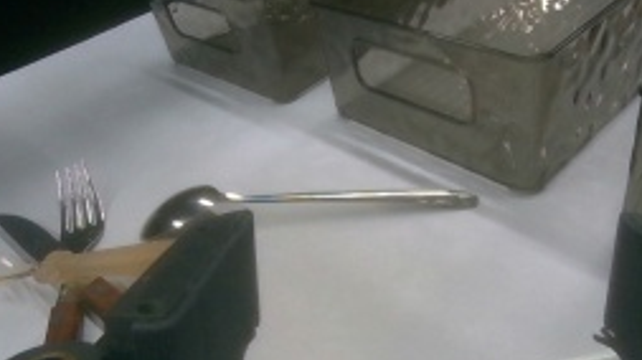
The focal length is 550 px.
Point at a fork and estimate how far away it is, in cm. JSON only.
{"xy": [79, 199], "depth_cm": 32.5}
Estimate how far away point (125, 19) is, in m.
0.63
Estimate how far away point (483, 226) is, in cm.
26.9
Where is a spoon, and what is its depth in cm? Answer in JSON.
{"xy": [191, 204], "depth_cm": 30.3}
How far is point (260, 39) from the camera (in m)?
0.35
